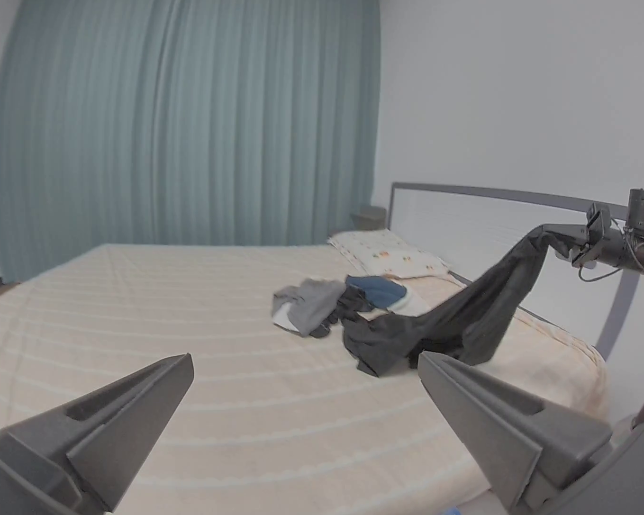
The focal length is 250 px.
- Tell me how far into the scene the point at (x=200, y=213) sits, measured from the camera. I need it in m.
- 1.60 m.
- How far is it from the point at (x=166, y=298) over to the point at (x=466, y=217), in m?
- 1.30 m.
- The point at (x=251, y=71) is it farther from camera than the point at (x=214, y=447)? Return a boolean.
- True
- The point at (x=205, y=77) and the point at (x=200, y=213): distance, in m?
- 0.97 m.
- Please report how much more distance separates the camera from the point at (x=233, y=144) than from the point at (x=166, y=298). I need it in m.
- 0.78 m.
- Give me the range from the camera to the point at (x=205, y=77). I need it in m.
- 1.32 m.
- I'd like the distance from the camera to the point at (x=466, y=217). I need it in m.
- 1.06 m.
